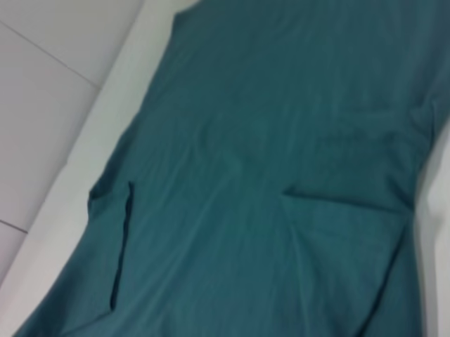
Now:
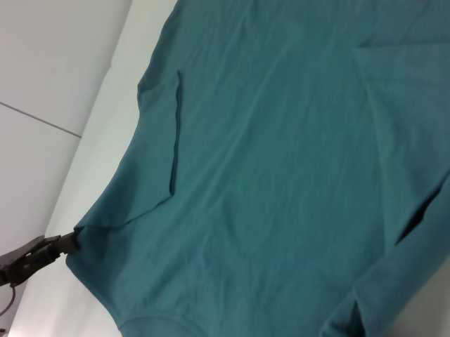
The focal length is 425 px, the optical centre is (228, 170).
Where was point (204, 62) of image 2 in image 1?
[155, 177]
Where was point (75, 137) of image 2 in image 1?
[22, 232]
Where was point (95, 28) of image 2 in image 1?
[54, 126]
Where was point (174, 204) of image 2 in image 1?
[112, 322]
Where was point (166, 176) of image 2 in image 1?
[108, 290]
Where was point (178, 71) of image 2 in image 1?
[130, 182]
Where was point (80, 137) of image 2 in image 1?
[27, 232]
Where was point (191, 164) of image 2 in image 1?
[134, 280]
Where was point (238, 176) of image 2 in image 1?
[178, 300]
